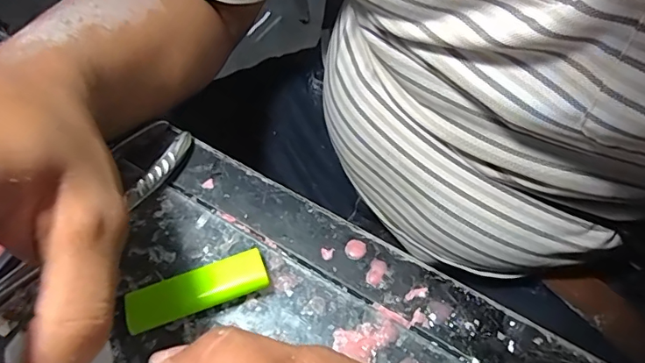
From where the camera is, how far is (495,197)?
355 mm

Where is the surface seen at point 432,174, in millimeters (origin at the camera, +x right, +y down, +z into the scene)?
(82, -6, 365)

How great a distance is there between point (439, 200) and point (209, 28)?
8.27 inches

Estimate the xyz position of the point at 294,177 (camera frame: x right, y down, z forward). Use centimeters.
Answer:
(-2.9, -0.4, 49.9)

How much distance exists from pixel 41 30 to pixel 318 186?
300mm

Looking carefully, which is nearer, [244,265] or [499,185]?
[244,265]

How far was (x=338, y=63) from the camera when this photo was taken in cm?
41.8

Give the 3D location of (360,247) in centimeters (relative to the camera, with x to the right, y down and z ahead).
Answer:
(2.0, 3.5, 26.2)

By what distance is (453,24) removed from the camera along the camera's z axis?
0.276m

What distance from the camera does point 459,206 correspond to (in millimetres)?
360

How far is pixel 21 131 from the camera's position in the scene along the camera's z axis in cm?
14.8

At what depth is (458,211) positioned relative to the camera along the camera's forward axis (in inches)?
14.17

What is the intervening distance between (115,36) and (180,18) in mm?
74

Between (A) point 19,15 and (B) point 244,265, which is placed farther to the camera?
(A) point 19,15

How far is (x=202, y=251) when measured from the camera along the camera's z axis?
25.9cm

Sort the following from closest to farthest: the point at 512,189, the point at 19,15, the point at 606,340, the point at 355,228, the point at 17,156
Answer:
1. the point at 17,156
2. the point at 355,228
3. the point at 512,189
4. the point at 606,340
5. the point at 19,15

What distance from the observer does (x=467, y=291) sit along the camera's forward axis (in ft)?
0.816

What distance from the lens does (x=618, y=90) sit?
229mm

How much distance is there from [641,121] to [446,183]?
0.149 meters

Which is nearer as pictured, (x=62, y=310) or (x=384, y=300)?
(x=62, y=310)

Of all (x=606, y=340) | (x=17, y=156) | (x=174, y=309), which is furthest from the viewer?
(x=606, y=340)

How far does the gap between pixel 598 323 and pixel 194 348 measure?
35.9cm

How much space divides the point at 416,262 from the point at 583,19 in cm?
13.9
